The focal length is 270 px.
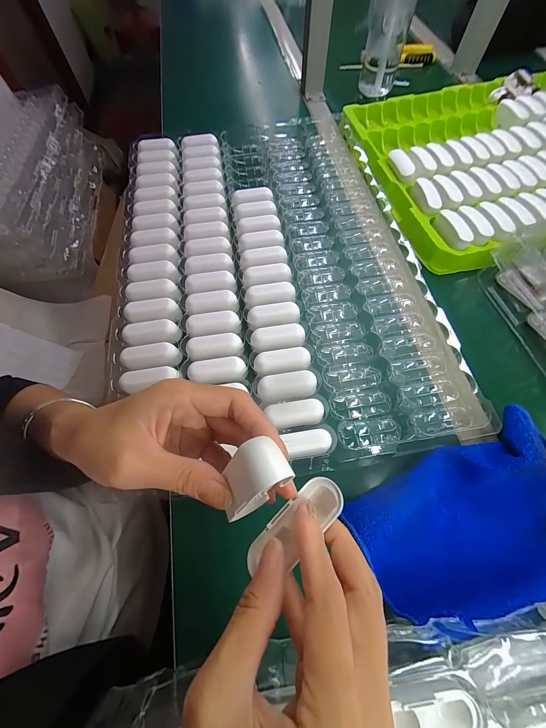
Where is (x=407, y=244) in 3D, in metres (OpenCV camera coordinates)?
(0.181, -0.161, 0.366)

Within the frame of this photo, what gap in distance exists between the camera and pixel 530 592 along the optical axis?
20.4cm

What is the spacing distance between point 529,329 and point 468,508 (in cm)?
24.1

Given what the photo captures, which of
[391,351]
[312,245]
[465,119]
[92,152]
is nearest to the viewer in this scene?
[391,351]

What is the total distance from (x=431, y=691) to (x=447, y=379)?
0.252 meters

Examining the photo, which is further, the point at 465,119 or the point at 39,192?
the point at 39,192

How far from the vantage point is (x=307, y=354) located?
0.996ft

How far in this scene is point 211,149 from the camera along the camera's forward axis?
463mm

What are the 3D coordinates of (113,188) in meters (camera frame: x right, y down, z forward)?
(-0.726, -0.801, 1.240)

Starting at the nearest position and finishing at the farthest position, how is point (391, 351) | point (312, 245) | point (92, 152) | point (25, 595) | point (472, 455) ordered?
1. point (25, 595)
2. point (472, 455)
3. point (391, 351)
4. point (312, 245)
5. point (92, 152)

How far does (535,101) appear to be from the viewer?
479mm

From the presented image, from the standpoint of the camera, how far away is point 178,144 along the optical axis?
1.543ft

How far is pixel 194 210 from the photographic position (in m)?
0.402

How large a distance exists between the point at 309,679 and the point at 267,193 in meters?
0.486

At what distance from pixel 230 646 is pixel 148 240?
0.424 m

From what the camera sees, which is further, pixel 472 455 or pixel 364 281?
pixel 364 281

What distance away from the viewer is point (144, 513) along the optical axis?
0.341 meters

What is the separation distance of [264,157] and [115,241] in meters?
0.732

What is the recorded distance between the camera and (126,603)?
0.290 meters

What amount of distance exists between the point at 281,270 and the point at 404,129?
0.403 m

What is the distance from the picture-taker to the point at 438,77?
0.639 meters

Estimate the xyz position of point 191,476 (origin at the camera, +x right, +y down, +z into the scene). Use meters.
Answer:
(-0.046, 0.064, 0.155)

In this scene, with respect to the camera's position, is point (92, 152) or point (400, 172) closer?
point (400, 172)
